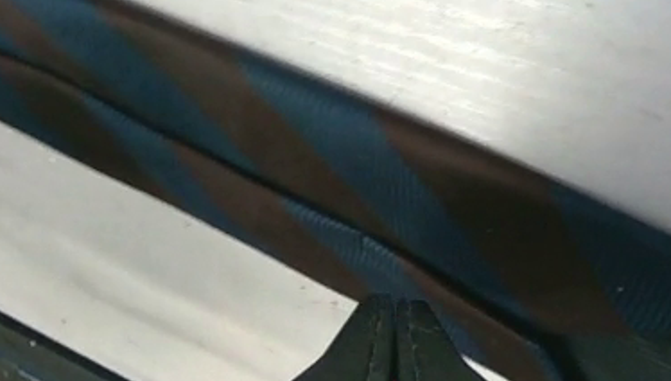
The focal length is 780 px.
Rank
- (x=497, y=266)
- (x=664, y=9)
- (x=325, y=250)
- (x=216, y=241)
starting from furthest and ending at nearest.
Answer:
(x=216, y=241), (x=325, y=250), (x=497, y=266), (x=664, y=9)

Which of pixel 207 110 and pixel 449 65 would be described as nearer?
pixel 449 65

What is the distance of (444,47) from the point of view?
0.117 metres

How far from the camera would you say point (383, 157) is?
14.0cm

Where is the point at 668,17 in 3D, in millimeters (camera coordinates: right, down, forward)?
(41, -21, 93)

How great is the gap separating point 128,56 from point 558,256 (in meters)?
0.092

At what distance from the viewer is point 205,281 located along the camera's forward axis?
0.779 ft

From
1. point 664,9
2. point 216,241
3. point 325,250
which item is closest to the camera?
point 664,9

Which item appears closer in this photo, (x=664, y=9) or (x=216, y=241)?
(x=664, y=9)

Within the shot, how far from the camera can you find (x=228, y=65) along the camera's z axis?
14.4cm

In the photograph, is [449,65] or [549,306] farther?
[549,306]

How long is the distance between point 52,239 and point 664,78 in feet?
0.764

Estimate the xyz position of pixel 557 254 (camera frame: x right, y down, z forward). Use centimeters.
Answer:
(3.9, 1.1, 13.3)

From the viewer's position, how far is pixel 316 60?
13.6cm

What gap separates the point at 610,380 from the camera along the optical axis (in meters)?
0.155

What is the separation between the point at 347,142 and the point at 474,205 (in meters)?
0.026

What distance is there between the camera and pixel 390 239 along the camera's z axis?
0.158 m

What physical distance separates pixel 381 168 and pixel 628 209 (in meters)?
0.044

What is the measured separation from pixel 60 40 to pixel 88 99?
0.016m

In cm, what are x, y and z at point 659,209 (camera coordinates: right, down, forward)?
(5.0, 0.3, 11.7)

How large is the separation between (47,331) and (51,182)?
0.594 ft

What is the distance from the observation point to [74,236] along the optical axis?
0.269 m

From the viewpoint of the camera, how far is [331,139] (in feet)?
0.471
